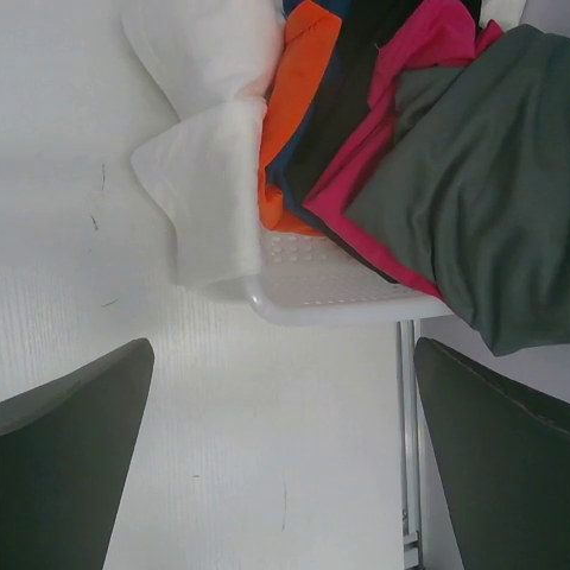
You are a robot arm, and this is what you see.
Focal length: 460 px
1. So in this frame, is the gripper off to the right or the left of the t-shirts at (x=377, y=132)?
left
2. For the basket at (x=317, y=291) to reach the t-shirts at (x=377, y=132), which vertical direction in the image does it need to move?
up
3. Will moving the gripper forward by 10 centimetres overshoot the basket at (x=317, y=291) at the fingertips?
Nope
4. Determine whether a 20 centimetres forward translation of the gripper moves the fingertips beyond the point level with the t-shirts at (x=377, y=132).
Nope
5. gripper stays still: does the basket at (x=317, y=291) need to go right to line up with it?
Nope
